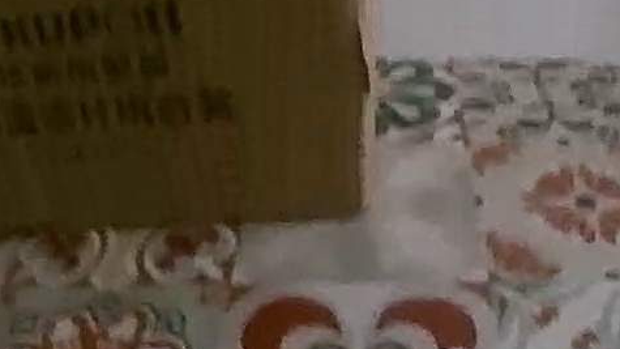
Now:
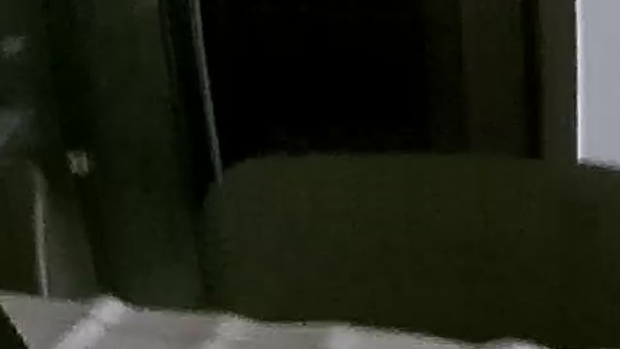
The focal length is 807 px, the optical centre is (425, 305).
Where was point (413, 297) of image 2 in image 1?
out of view
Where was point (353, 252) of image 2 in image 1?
out of view
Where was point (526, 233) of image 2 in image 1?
out of view
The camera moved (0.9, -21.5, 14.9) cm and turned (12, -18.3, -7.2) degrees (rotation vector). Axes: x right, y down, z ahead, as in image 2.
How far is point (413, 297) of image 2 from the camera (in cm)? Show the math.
Match in image 1: out of view, so can't triangulate
Estimated depth: about 60.6 cm
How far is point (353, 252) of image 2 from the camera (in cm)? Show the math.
Match in image 1: out of view, so can't triangulate
Estimated depth: about 61.6 cm
